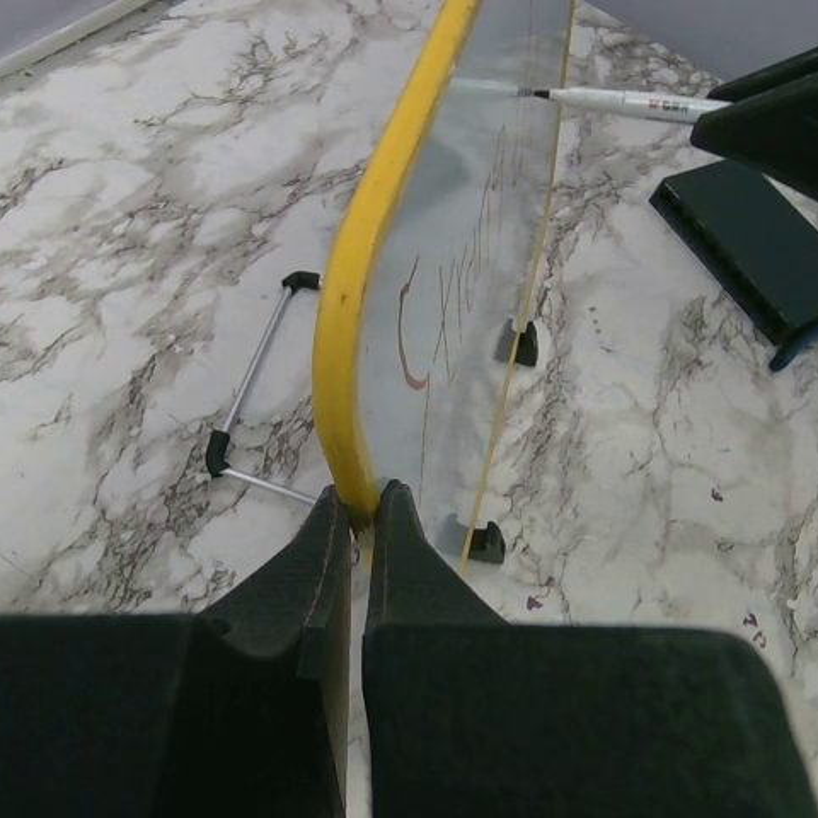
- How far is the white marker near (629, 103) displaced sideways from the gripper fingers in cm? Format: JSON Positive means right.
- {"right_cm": 9.7}
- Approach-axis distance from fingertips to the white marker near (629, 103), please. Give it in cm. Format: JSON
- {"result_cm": 18.0}
